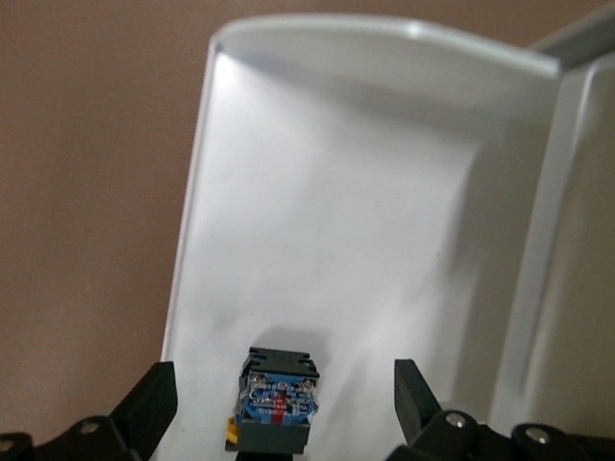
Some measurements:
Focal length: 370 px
Operator: please estimate depth for the button at (x=278, y=403)
[mm] Answer in JSON.
Robot: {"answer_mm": 170}
Operator: please estimate depth for the spot at (x=159, y=364)
[mm] Answer in JSON.
Robot: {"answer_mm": 144}
Operator: please estimate depth for the spot at (x=561, y=383)
[mm] Answer in JSON.
Robot: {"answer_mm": 133}
Operator: please estimate depth for the drawer floor at (x=336, y=211)
[mm] Answer in JSON.
Robot: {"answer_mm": 198}
Operator: please estimate depth for the spot at (x=371, y=406)
[mm] Answer in JSON.
Robot: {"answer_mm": 216}
Operator: please estimate depth for the spot at (x=574, y=46)
[mm] Answer in JSON.
Robot: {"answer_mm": 149}
Operator: Work out how much farther the spot at (x=36, y=263) lies from the camera than the spot at (x=256, y=354) does. [mm] Answer in JSON.
Robot: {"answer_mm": 49}
